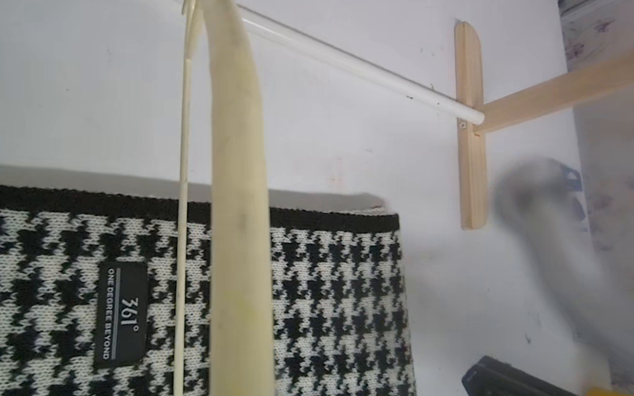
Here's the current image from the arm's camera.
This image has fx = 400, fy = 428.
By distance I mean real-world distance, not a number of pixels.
Compute the norm of the vector from the point at 2,379 to the point at 111,234. 3.5 in
Compute the norm of the vector from the point at 301,384 to the point at 549,207. 16.6 in
Compute the norm of the vector from the point at 440,334 to the point at 224,368. 14.8 in
distance camera the point at 549,207 22.2 in
